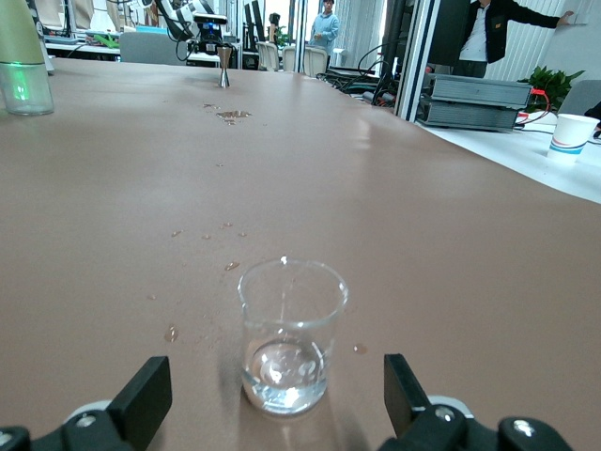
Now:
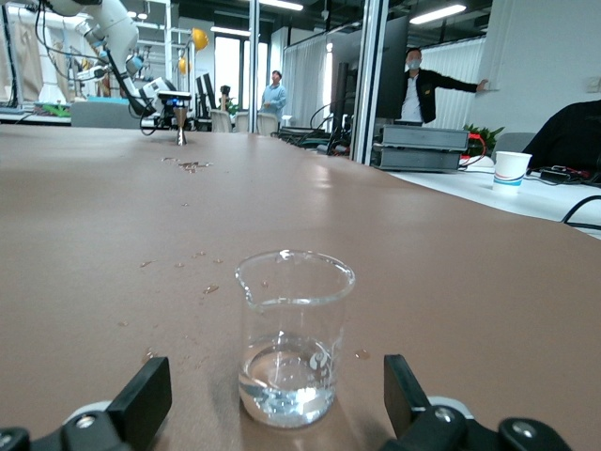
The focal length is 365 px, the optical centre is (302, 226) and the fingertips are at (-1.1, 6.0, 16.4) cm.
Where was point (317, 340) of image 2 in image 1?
[313, 342]
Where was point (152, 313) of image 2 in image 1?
[177, 288]
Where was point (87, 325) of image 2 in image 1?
[121, 297]
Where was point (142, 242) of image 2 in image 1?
[175, 208]
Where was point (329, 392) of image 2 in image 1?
[319, 387]
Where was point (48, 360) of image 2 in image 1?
[87, 330]
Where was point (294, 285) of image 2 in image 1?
[291, 298]
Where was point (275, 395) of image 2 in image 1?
[270, 387]
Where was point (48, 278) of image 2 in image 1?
[90, 244]
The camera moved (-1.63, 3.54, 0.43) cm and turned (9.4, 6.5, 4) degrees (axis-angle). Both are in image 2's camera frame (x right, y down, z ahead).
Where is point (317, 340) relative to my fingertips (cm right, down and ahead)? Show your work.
Match in image 1: (313, 342)
Lens distortion: small
Corrected for the turn = (313, 342) rotated by (-9.4, -6.5, -4) degrees = (282, 413)
Disparity in y = 413 − 340 = 73 px
Pixels from centre = 413 − 226 = 187 px
Depth = (focal length × move down − pixels from centre × move ahead) ÷ disparity = (365 × 3.54 − 187 × 0.43) ÷ 73 = (1292.1 − 80.41) ÷ 73 = 1211.69 ÷ 73 = 16.6 cm
Right of the camera = (x − centre x) × depth ÷ focal length = (317 − 302) × 16.6 ÷ 365 = 0.7 cm
Down from the camera = (y − centre y) × depth ÷ focal length = (340 − 226) × 16.6 ÷ 365 = 5.2 cm
From the fingertips = (right, down, depth) − fingertips = (0.7, 5.2, 16.6) − (-1.1, 6.0, 16.4) = (1.8, -0.8, 0.2) cm
Would the fingertips close on that exact spot? yes
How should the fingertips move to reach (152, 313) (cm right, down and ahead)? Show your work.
Match in image 1: (177, 288)
Lens distortion: small
Corrected for the turn = (177, 288) rotated by (-9.4, -6.5, -4) degrees = (129, 368)
Disparity in y = 368 − 313 = 55 px
Pixels from centre = 368 − 226 = 142 px
Depth = (focal length × move down − pixels from centre × move ahead) ÷ disparity = (365 × 3.54 − 142 × 0.43) ÷ 55 = (1292.1 − 61.06) ÷ 55 = 1231.04 ÷ 55 = 22.4 cm
Right of the camera = (x − centre x) × depth ÷ focal length = (152 − 302) × 22.4 ÷ 365 = -9.2 cm
Down from the camera = (y − centre y) × depth ÷ focal length = (313 − 226) × 22.4 ÷ 365 = 5.3 cm
From the fingertips = (right, down, depth) − fingertips = (-9.2, 5.3, 22.4) − (-1.1, 6.0, 16.4) = (-8.1, -0.7, 6.0) cm
Would the fingertips close on that exact spot? no
